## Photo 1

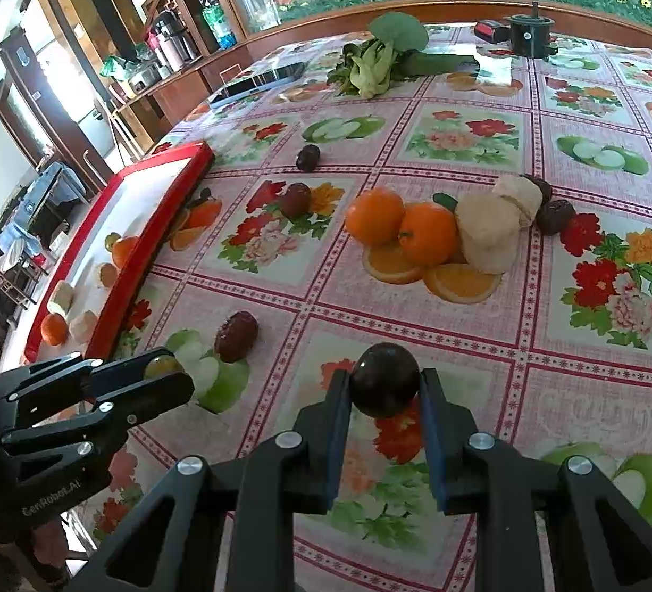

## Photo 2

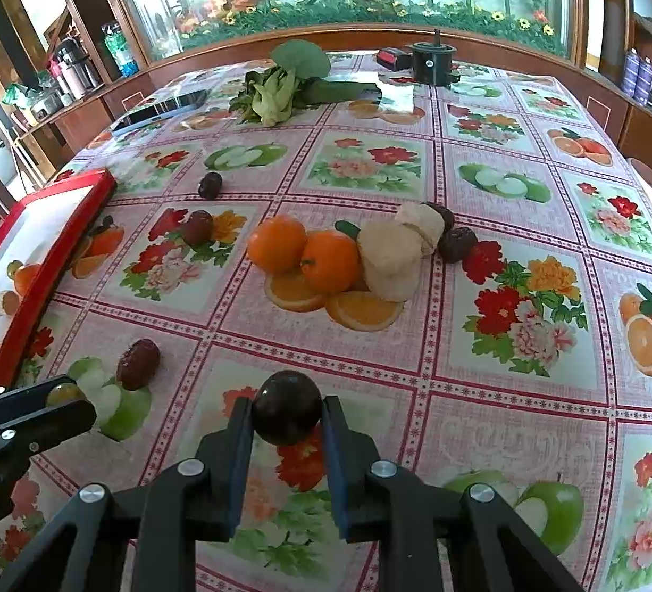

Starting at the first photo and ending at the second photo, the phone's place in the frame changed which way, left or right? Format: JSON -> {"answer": "left"}
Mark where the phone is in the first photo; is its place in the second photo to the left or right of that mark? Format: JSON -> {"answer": "left"}
